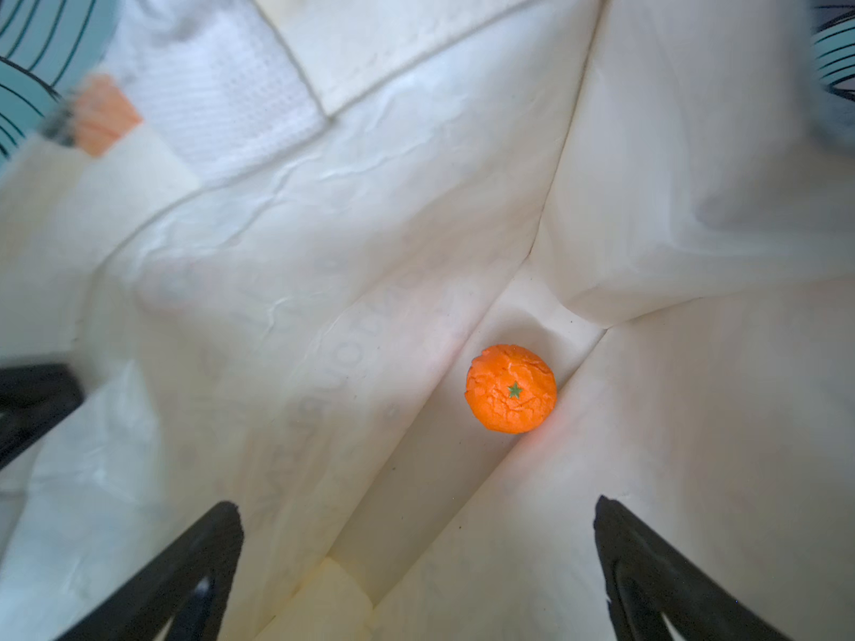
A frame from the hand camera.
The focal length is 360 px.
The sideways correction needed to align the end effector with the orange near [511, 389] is 76 millimeters to the right.
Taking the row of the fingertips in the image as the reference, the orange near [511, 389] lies above it.
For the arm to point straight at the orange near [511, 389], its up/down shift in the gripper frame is 81 millimeters down.
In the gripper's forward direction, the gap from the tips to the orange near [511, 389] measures 157 millimeters.
